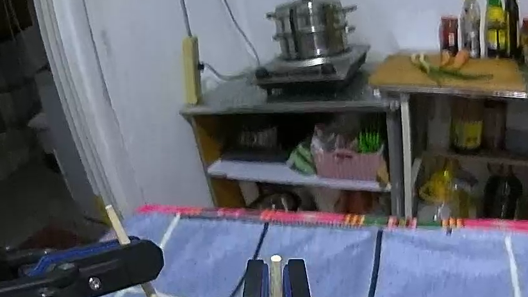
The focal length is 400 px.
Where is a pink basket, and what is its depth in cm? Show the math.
Location: (343, 163)
Edges: (316, 166), (381, 164)
Size in pixels = √((381 − 316)² + (166 − 164)²) = 65 px
Actual size ≈ 20.7 cm
Distance from the camera = focal length × actual size ÷ size in pixels = 400 × 20.7 ÷ 65 = 127.4 cm
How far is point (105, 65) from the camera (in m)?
1.062
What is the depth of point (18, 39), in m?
2.508
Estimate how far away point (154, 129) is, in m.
1.257
